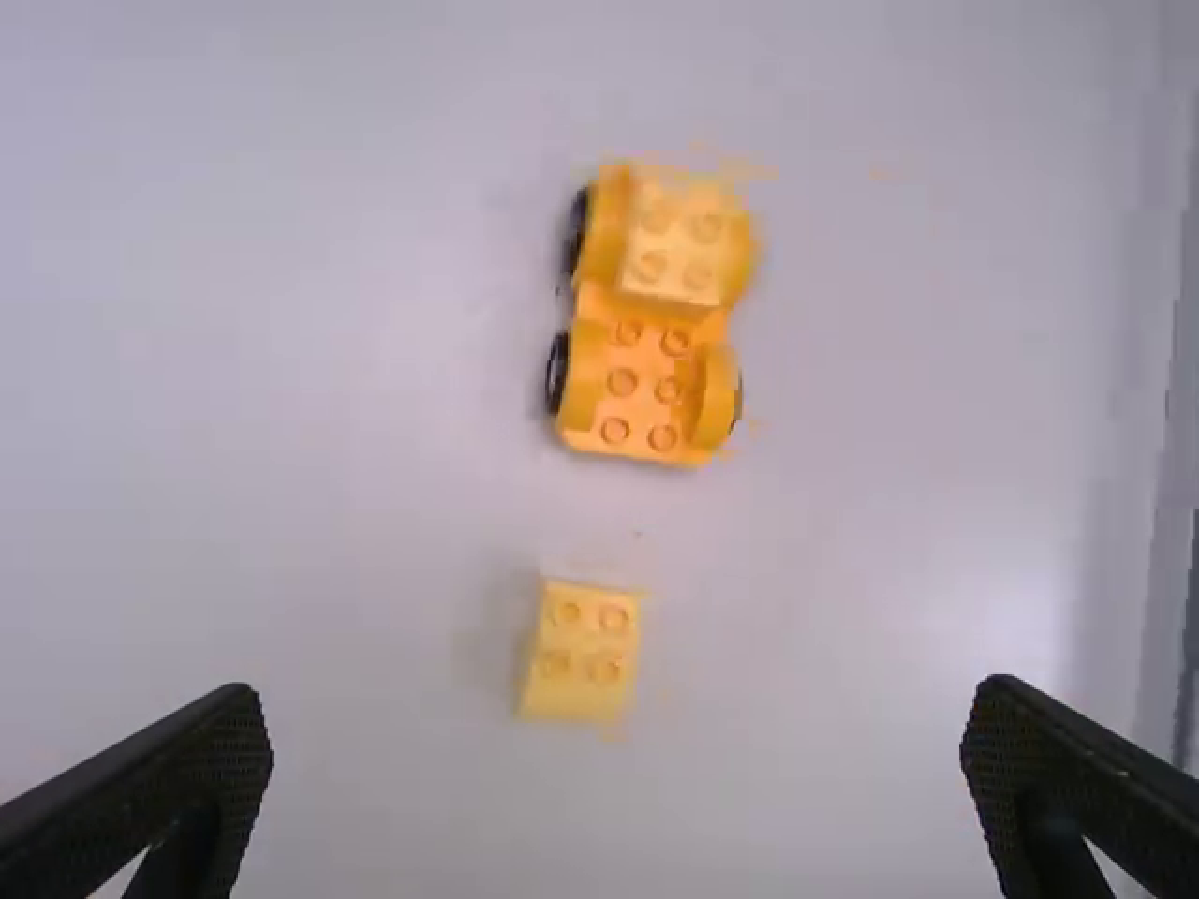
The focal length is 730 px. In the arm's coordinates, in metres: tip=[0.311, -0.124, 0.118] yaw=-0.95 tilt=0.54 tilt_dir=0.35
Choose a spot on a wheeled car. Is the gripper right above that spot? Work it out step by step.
Wheeled car: pixel (647, 358)
Going straight down, the gripper lands at: (549, 592)
Offset right in the image: about 0.031 m
Offset up in the image: about 0.075 m
Image right, in the arm's axes = (cos(yaw), sin(yaw)) = (cos(-0.95), sin(-0.95)) = (0.582, -0.813)
Image up, in the arm's axes = (-sin(yaw), cos(yaw)) = (0.813, 0.582)
Move = offset right * image right + offset up * image up = 0.031 * (0.582, -0.813) + 0.075 * (0.813, 0.582) = (0.079, 0.018) m
Target = tip + move = (0.311, -0.124) + (0.079, 0.018) = (0.390, -0.106) m
Distance to move = sqrt(0.079^2 + 0.018^2) = 0.081 m
Lined up (within 0.02 m)? 0.081 >= 0.02, so no
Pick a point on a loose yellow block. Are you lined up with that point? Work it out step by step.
Loose yellow block: pixel (585, 652)
Going straight down, the gripper lands at: (549, 592)
Offset right in the image: about 0.012 m
Offset up in the image: about -0.020 m
Image right, in the arm's axes = (cos(yaw), sin(yaw)) = (cos(-0.95), sin(-0.95)) = (0.582, -0.813)
Image up, in the arm's axes = (-sin(yaw), cos(yaw)) = (0.813, 0.582)
Move = offset right * image right + offset up * image up = 0.012 * (0.582, -0.813) + (-0.020) * (0.813, 0.582) = (-0.009, -0.021) m
Target = tip + move = (0.311, -0.124) + (-0.009, -0.021) = (0.302, -0.145) m
Distance to move = sqrt((-0.009)^2 + (-0.021)^2) = 0.023 m
Lined up (within 0.02 m)? 0.023 >= 0.02, so no
